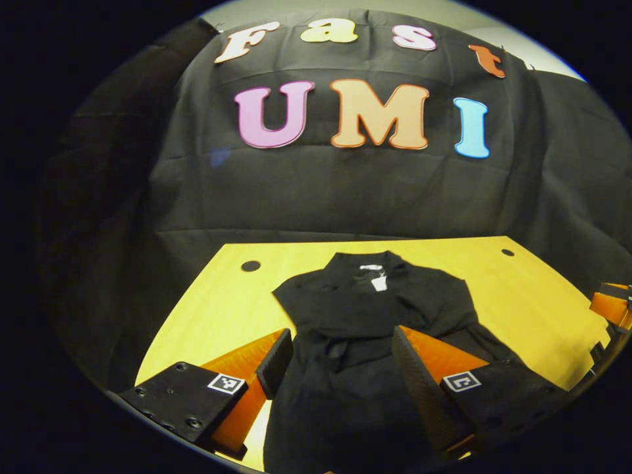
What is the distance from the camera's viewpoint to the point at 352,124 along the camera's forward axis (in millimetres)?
586

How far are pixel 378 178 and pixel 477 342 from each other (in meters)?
0.613

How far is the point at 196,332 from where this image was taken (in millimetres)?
296

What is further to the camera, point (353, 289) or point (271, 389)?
point (353, 289)

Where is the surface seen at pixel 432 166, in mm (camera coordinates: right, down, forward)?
(397, -283, 609)

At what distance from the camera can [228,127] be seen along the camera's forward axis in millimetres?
633

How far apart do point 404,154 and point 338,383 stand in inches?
28.29

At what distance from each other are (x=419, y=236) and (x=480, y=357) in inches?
24.31

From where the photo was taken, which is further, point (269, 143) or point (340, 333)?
point (269, 143)

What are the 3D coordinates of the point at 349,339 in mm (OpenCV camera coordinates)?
(44, 169, 267)

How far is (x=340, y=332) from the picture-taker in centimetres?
27.8

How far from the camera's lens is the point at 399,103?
0.521 m

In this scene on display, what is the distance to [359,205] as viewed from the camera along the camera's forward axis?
28.12 inches

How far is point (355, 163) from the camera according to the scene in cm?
64.5

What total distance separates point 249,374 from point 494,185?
901mm

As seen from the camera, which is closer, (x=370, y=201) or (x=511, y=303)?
(x=511, y=303)

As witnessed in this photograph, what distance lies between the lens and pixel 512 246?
0.543 m

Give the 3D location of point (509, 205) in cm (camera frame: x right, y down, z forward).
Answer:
(73.5, -14.4, 53.3)

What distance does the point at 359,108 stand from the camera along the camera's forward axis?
55.6 cm

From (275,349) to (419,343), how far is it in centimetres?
8.6

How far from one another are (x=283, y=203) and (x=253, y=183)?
0.464 ft

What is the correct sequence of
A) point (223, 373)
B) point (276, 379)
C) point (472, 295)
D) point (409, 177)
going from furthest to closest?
point (409, 177)
point (472, 295)
point (276, 379)
point (223, 373)

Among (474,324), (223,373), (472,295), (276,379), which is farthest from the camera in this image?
(472,295)
